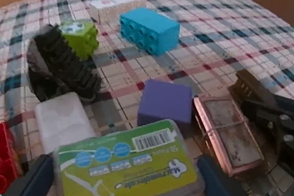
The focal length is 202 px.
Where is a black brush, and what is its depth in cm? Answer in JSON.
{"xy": [62, 68], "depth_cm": 14.9}
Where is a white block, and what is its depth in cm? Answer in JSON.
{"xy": [63, 121], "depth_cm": 13.8}
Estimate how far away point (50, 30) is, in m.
0.139
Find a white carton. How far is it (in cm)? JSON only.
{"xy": [114, 7], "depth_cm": 27.1}
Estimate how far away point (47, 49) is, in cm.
14.0
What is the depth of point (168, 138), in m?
0.117
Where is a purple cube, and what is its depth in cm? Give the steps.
Location: (165, 104)
Opposite edges: (139, 103), (193, 112)
Size in pixels = √((193 - 139)² + (112 - 103)²) = 55 px
Real size ≈ 4.1 cm
Depth = focal length × real size / size in pixels = 202 × 4.1 / 55 = 15.1 cm
